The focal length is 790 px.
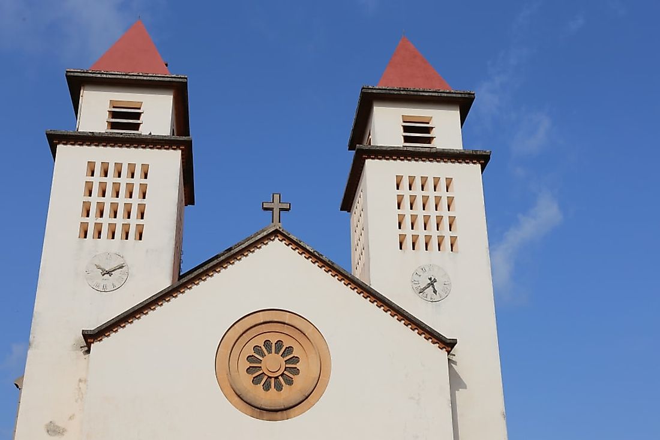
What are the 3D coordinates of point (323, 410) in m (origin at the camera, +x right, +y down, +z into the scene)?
(-0.17, 4.80, 19.95)

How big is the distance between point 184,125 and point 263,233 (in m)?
8.33

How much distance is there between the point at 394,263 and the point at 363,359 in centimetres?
433

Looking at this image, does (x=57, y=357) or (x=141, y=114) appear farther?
(x=141, y=114)

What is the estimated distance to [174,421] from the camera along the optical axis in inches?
759

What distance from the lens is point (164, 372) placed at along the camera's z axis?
19797 mm

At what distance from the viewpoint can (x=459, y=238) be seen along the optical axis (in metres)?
24.7

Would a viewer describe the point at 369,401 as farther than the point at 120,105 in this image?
No

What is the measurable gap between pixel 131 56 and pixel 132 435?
43.0ft

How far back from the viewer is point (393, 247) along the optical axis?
2438cm

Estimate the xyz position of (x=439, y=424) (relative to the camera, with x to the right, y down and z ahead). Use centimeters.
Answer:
(277, 519, 2012)

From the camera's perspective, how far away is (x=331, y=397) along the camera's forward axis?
66.0 ft

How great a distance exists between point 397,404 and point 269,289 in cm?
450

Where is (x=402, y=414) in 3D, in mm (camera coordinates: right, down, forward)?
(1845, 4928, 20109)

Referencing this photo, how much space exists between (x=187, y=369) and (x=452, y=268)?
28.9ft

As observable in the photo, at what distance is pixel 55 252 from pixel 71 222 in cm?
103

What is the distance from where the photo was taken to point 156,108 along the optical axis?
83.9ft

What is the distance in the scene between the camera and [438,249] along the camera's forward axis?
24578mm

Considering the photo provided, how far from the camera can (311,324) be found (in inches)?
825

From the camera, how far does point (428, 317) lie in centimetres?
2347
